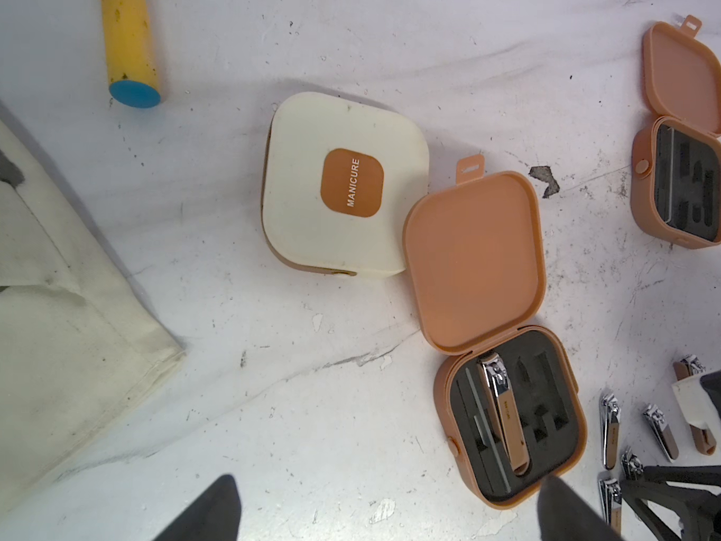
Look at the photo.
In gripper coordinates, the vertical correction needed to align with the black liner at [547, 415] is 0.115 meters down.
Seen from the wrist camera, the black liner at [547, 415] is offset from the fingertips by 0.118 meters to the right.
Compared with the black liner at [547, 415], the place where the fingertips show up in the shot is lower.
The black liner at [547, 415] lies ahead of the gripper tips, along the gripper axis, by 0.144 meters.
